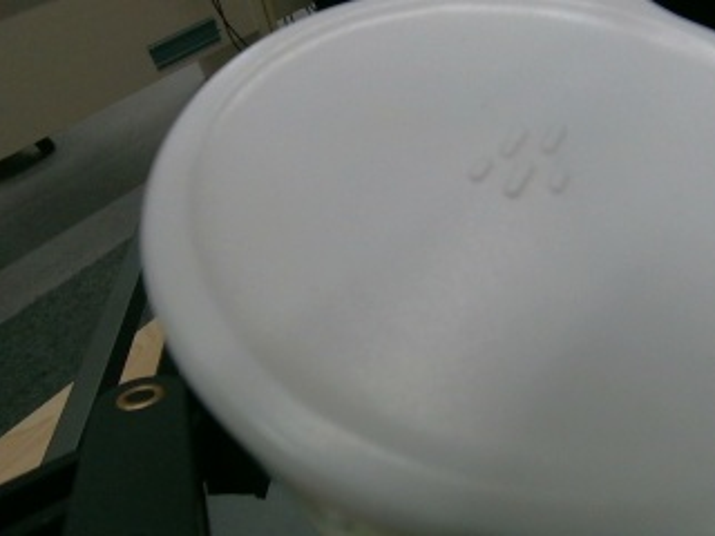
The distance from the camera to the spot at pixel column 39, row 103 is 50.4 in.
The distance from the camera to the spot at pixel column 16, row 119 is 49.8 in.
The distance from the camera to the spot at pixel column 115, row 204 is 64.6 in.
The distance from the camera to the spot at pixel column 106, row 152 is 72.4 in.
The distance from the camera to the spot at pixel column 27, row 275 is 58.3 in.
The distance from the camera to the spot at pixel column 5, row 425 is 46.3 in.
